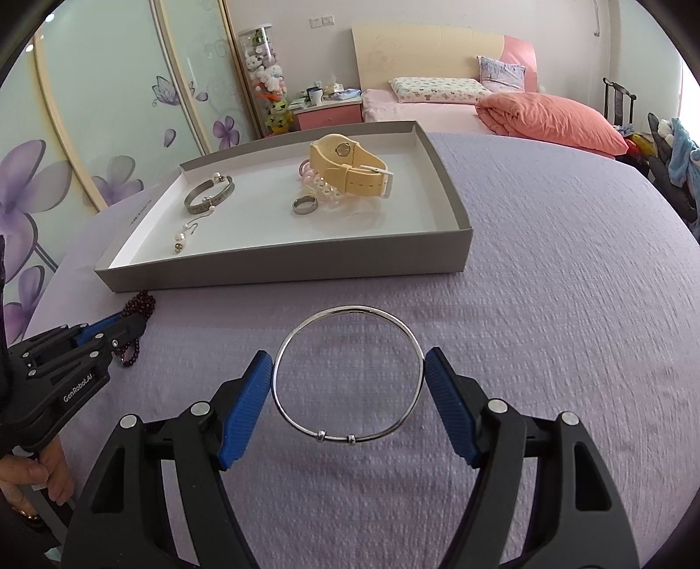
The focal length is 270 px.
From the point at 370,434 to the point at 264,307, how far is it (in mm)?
100

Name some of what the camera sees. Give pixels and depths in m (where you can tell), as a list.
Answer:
- thin silver bangle (350, 309)
- beads (142, 302): 0.178 m
- tray (285, 274): 0.166 m

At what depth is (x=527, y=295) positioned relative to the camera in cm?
14.3

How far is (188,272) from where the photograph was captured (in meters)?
0.17

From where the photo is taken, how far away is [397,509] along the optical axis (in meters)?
0.09

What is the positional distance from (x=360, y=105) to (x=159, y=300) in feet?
5.93

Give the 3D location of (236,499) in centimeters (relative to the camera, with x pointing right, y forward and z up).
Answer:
(-5.5, 9.2, -10.5)

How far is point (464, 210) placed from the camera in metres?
0.14

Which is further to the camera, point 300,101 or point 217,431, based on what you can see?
point 300,101

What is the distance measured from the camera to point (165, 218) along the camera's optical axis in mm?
270

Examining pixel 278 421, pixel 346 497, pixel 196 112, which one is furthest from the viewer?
pixel 196 112

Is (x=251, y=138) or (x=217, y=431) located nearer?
(x=217, y=431)

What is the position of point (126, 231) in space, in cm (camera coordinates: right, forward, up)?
(-24.9, 22.2, 5.9)

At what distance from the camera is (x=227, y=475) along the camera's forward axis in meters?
0.10

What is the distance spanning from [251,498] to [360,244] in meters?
0.14

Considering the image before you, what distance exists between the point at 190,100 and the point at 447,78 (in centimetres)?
174.5

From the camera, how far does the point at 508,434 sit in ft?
0.19

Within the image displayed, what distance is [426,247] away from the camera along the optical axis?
0.14m
